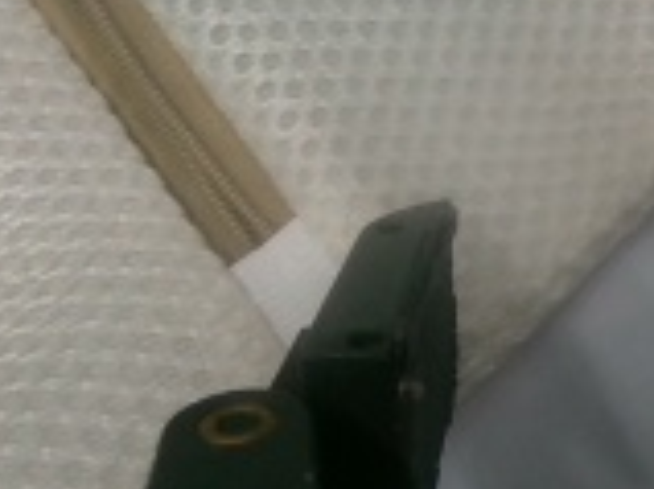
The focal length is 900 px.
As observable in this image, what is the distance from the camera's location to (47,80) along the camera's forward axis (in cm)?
14.4

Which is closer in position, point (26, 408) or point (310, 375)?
point (310, 375)

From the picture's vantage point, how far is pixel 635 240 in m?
0.12

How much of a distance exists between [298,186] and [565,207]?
0.122 feet

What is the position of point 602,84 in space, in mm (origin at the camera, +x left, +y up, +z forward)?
(-40, 23, 125)

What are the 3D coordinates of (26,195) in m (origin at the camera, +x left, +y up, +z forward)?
(0.041, 0.007, 0.138)

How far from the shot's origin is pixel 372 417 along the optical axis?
0.239 feet

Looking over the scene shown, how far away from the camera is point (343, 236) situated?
124 millimetres

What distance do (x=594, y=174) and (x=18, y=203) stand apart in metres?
0.08

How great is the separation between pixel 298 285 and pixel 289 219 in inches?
0.46

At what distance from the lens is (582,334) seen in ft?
0.39

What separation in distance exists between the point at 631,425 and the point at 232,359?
5.2cm

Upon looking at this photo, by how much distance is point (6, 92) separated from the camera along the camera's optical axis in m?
0.14

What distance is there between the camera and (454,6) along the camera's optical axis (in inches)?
5.25

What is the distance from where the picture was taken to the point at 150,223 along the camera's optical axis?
13.3 cm

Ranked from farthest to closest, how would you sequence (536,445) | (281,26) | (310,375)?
(281,26) > (536,445) > (310,375)

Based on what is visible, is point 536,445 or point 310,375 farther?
point 536,445

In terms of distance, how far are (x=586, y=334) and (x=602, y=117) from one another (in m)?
0.03

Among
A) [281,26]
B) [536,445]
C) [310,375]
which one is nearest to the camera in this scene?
[310,375]

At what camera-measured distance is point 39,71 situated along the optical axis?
14.5 cm

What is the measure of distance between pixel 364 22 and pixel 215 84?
0.02 metres

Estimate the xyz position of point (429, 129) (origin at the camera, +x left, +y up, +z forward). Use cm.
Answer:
(-1.5, 1.6, 12.8)
